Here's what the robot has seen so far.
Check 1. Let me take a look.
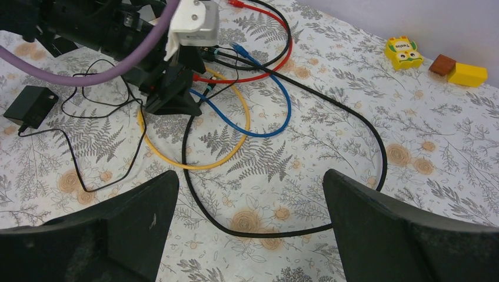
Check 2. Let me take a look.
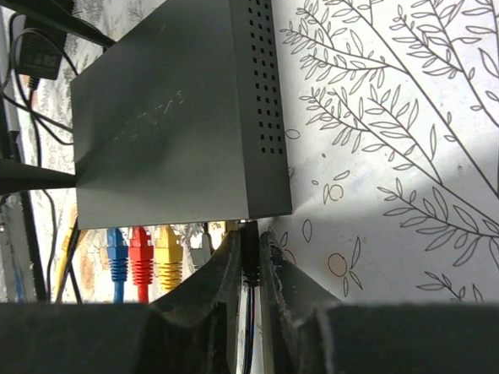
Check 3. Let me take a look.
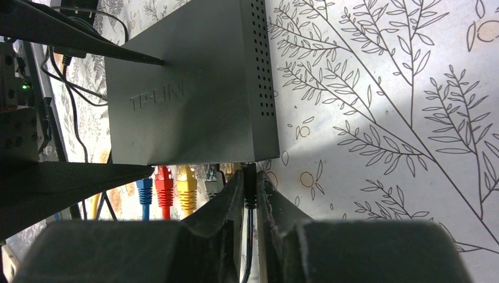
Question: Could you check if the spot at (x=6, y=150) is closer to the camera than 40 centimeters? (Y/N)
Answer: Y

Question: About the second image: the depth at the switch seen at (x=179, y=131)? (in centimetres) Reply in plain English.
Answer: Judging by eye, the switch seen at (x=179, y=131) is 15.5 centimeters from the camera.

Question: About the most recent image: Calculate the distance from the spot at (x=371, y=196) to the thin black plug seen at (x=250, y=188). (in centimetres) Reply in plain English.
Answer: The straight-line distance between the spot at (x=371, y=196) and the thin black plug seen at (x=250, y=188) is 5.8 centimeters.

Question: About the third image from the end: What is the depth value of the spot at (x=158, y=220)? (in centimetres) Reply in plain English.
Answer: The spot at (x=158, y=220) lies at roughly 11.7 centimeters from the camera.

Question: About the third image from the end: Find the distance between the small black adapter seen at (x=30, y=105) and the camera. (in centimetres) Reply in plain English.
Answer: In camera coordinates, the small black adapter seen at (x=30, y=105) has a depth of 43.9 centimeters.

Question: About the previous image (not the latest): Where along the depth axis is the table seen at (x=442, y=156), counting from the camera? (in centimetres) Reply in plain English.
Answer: From the lens, the table seen at (x=442, y=156) is about 10.8 centimeters away.

